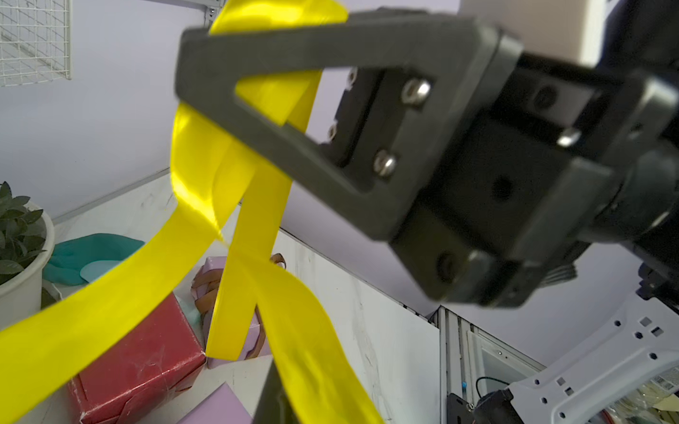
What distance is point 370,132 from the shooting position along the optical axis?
0.10 m

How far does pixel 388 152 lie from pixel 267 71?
4.1cm

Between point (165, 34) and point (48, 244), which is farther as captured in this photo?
point (165, 34)

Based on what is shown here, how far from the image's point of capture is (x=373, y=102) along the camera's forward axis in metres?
0.10

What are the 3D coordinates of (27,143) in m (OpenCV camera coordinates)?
(-0.472, -0.096, 0.420)

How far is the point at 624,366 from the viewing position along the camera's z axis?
38.4 cm

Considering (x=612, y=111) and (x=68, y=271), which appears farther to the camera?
(x=68, y=271)

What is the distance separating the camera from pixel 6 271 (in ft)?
0.85

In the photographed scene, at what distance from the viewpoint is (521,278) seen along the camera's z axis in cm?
9.7

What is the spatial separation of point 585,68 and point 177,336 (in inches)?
17.35

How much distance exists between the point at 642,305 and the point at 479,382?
366 millimetres

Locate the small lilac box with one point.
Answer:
[214, 264]

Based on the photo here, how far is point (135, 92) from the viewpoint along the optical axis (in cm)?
56.2

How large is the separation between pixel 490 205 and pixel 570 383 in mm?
421

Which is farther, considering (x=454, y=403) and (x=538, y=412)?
(x=538, y=412)

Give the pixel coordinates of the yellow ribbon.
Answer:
[143, 281]

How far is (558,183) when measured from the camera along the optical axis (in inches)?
3.24

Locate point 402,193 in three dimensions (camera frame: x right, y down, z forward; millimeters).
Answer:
(18, -6, 101)

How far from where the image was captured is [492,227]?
0.09 meters
